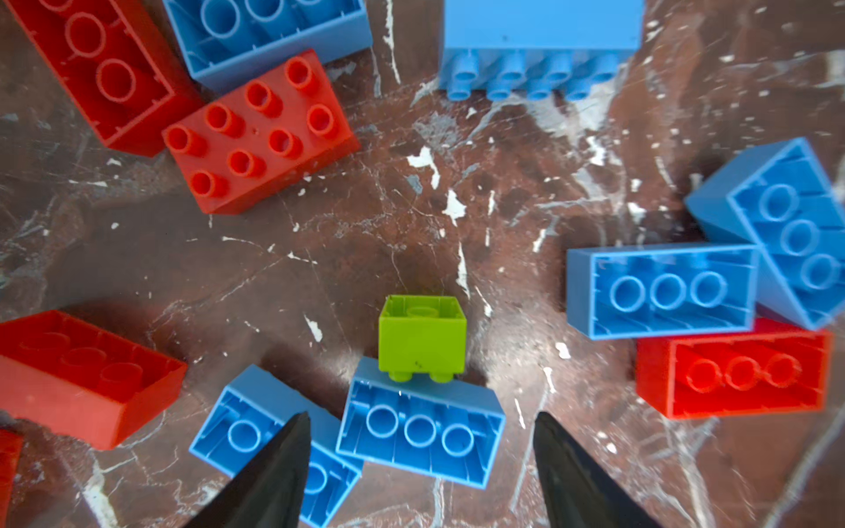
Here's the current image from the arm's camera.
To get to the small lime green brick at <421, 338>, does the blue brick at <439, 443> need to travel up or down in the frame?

Up.

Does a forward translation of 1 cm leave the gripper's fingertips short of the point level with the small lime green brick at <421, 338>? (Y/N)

Y.

